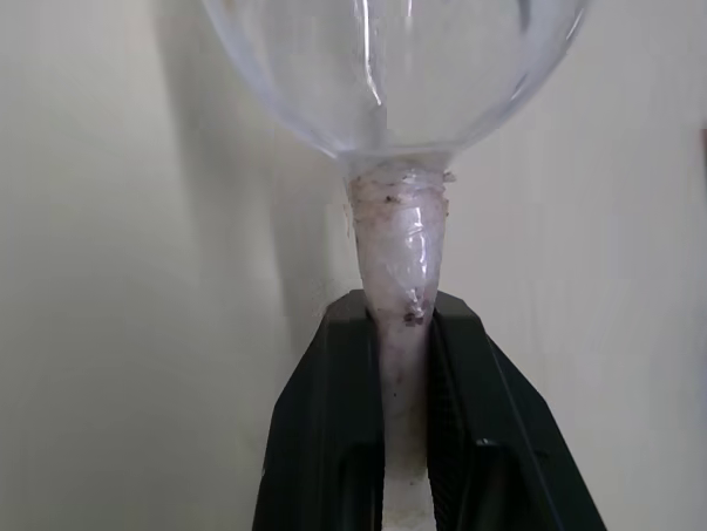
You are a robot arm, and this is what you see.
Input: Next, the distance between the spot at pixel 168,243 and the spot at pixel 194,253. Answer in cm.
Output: 0.6
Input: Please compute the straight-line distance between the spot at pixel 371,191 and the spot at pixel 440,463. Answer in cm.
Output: 4.4
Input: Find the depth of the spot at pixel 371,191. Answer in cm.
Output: 7.4
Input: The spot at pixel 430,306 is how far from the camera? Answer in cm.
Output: 7.6
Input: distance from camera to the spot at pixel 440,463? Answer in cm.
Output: 7.1
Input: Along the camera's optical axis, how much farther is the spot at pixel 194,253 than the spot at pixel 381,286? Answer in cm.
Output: 2.7
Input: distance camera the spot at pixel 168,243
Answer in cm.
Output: 9.9
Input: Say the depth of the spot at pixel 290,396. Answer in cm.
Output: 6.6
